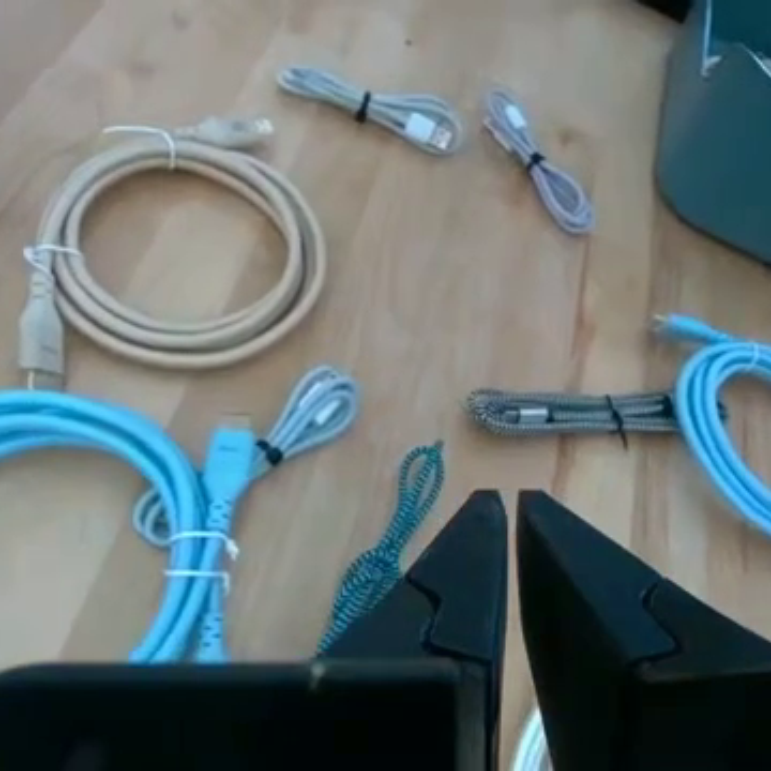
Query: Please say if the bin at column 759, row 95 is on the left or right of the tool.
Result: Right
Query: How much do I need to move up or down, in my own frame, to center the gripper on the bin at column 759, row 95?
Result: Up by 3.2 inches
